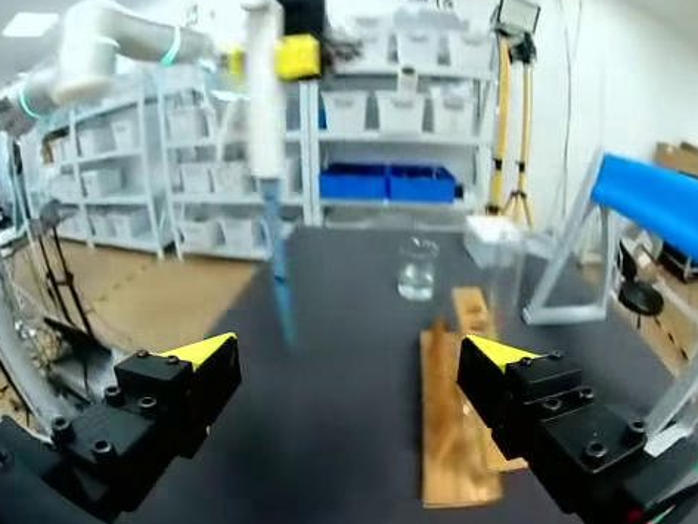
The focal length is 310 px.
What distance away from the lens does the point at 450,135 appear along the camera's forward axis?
1707 mm

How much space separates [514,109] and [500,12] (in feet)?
3.199

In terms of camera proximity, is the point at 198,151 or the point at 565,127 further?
the point at 198,151

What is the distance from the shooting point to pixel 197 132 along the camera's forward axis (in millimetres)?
1903

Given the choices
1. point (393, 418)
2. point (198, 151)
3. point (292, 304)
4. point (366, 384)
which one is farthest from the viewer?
point (198, 151)

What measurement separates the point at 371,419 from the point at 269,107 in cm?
29.9

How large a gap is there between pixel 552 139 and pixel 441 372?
2561 mm

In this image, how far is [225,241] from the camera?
2301 mm

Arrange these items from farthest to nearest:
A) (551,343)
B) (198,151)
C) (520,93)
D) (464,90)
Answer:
(198,151)
(520,93)
(464,90)
(551,343)

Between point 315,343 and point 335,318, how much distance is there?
6.5 cm

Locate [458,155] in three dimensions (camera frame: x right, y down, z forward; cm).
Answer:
(85.8, -81.8, 223.2)

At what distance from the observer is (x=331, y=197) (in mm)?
1906

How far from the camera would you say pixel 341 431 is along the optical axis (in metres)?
0.284

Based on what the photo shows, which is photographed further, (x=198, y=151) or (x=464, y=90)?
(x=198, y=151)

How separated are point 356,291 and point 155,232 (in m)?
2.423

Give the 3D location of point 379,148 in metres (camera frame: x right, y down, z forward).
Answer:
(0.242, -0.881, 2.305)

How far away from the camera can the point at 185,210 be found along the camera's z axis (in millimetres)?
2453

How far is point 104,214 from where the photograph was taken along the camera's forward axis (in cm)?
241.8

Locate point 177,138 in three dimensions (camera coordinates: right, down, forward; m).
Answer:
(-1.285, -0.890, 1.934)

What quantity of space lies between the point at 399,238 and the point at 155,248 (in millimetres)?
2417

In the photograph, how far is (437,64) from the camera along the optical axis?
1.647 m

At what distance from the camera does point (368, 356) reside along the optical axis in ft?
1.277

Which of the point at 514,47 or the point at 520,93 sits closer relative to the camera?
the point at 514,47
